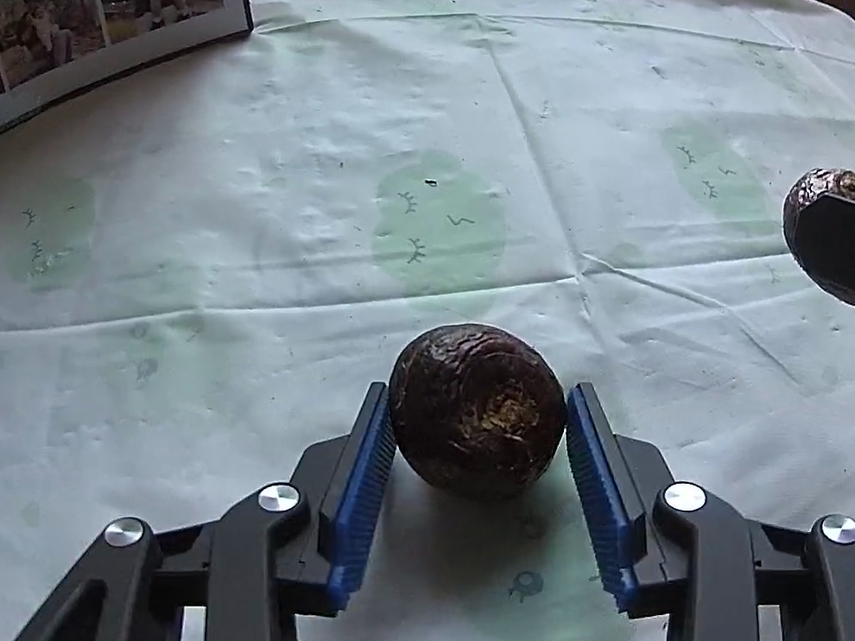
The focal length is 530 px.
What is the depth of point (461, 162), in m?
0.197
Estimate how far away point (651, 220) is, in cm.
18.6
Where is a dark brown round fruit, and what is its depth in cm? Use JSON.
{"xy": [475, 403], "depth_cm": 10.7}
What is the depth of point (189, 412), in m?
0.123
